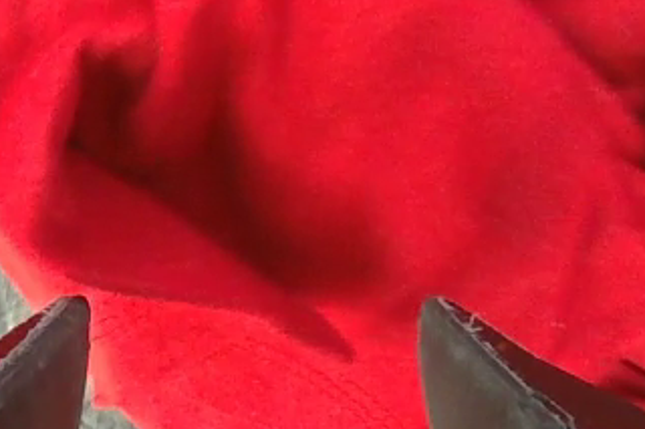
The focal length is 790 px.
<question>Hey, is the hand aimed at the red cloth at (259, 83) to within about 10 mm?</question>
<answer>Nope.</answer>
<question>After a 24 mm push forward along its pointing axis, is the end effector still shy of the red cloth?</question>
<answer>Yep.</answer>
